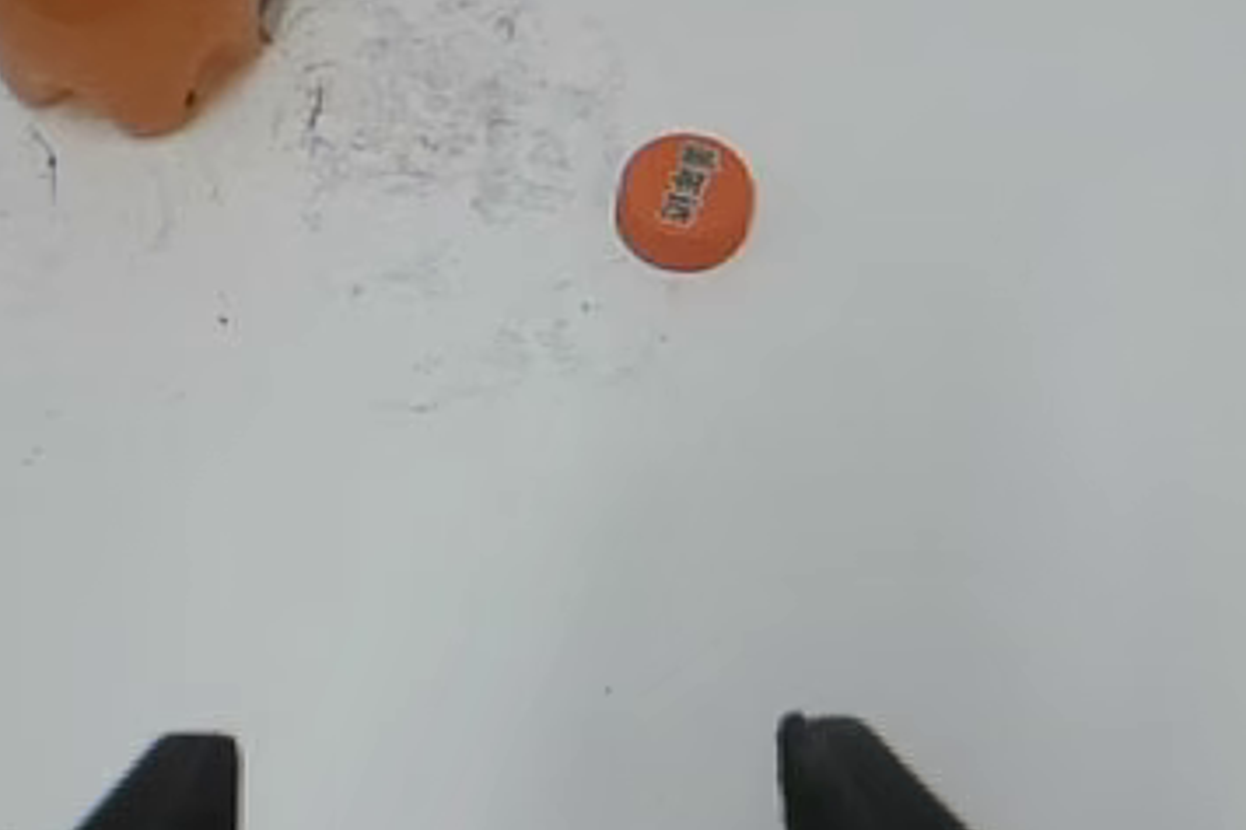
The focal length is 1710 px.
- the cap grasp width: 1.1 in
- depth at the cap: 14.0 in
